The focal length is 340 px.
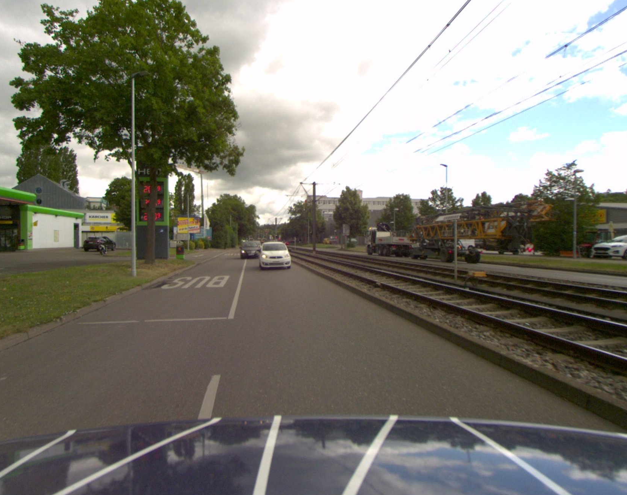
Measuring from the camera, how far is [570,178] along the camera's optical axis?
28385mm

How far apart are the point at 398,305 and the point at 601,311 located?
4014mm

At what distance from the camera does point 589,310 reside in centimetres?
813

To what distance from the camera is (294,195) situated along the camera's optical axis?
115 feet

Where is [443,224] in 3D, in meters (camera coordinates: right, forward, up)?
(9.32, 26.46, 1.71)

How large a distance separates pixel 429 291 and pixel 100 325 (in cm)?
868

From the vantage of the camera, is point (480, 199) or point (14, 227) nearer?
point (14, 227)

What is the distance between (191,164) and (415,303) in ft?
47.3

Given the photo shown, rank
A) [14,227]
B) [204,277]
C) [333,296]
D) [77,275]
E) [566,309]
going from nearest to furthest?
[566,309] → [333,296] → [77,275] → [204,277] → [14,227]

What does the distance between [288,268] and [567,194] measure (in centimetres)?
2277

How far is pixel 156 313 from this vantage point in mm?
8003

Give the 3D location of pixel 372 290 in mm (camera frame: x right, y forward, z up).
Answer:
(1675, 10542, -1285)

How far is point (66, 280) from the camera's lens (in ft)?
36.0

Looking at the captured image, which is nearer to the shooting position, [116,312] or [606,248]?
[116,312]

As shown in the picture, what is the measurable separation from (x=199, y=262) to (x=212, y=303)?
59.6 feet

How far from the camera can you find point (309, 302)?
9.00 meters

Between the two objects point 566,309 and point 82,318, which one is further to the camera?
point 566,309

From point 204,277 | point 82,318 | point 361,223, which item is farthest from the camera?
point 361,223

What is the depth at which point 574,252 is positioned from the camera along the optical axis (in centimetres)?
2677

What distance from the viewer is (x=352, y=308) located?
325 inches

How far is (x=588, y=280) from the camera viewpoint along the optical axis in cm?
1510

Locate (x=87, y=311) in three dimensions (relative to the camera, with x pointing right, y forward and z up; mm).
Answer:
(-5291, 7451, -1489)

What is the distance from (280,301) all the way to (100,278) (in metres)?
7.86
